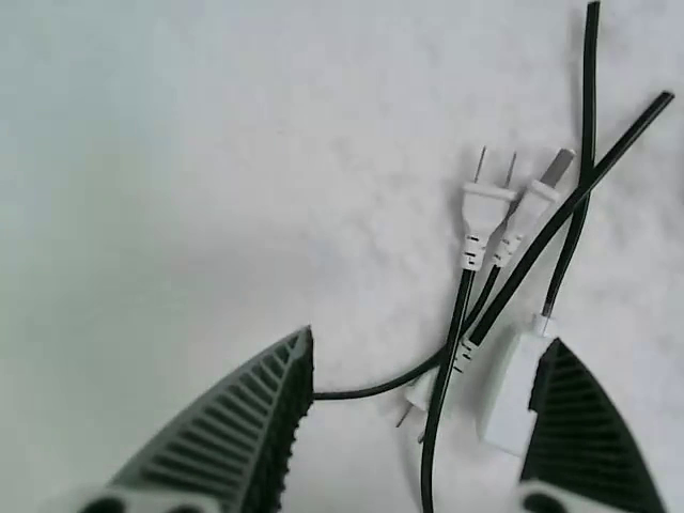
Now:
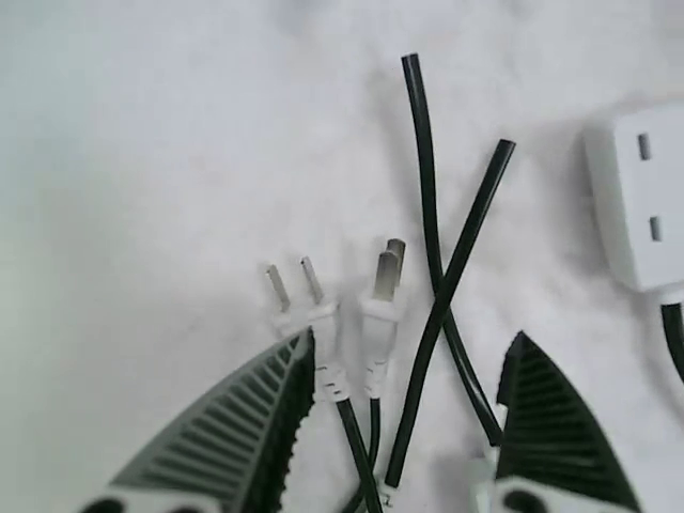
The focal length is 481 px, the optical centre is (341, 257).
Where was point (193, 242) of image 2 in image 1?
[391, 104]
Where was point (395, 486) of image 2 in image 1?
[478, 343]
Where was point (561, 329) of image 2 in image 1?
[659, 256]
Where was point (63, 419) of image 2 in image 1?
[220, 218]
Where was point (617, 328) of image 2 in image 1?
out of view
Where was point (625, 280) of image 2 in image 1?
out of view
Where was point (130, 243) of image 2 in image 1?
[339, 91]
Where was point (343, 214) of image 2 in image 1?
[521, 116]
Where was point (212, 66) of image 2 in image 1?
out of view
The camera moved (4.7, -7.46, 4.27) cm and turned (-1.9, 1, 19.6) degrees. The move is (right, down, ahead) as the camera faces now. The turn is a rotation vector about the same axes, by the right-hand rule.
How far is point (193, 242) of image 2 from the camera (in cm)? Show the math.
Match in image 1: (391, 104)
Lens distortion: small
Without the rotation = (391, 104) rotated by (1.9, -1, -19.6) degrees = (326, 80)
Parallax in y = 80 - 242 = -162 px
Pixels from centre = 80 - 257 = -177 px
Depth = (focal length × move down - pixels from centre × move ahead) / parallax = (481 × (-7.46) - (-177) × 4.27) / (-162) = (-3588.26 - (-755.79)) / (-162) = -2832.47 / (-162) = 17.5 cm
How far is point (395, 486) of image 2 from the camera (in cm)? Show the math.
Match in image 1: (478, 343)
Lens distortion: small
Without the rotation = (478, 343) rotated by (1.9, -1, -19.6) degrees = (487, 278)
Parallax in y = 278 - 486 = -208 px
Pixels from centre = 278 - 257 = 21 px
Depth = (focal length × move down - pixels from centre × move ahead) / parallax = (481 × (-7.46) - 21 × 4.27) / (-208) = (-3588.26 - 89.67) / (-208) = -3677.93 / (-208) = 17.7 cm
